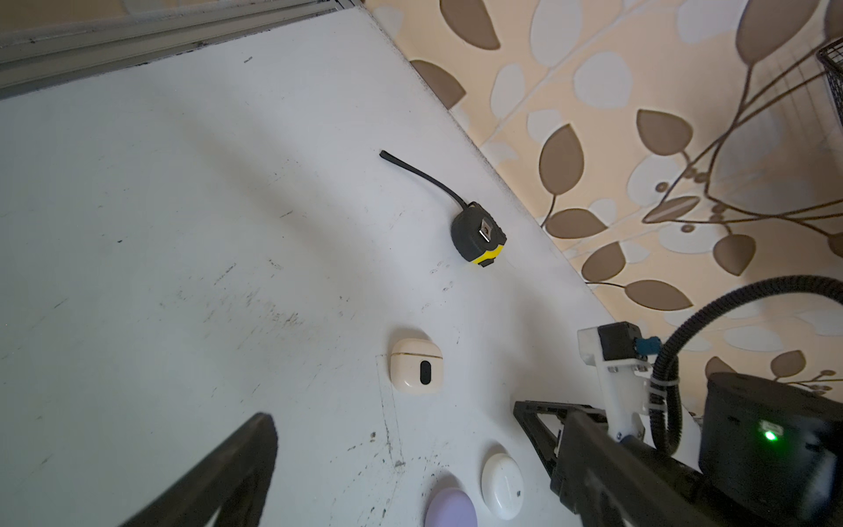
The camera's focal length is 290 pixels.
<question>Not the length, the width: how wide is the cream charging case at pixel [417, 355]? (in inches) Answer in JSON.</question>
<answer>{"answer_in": 2.0}</answer>
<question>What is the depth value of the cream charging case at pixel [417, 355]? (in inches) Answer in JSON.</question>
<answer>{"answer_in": 10.3}</answer>
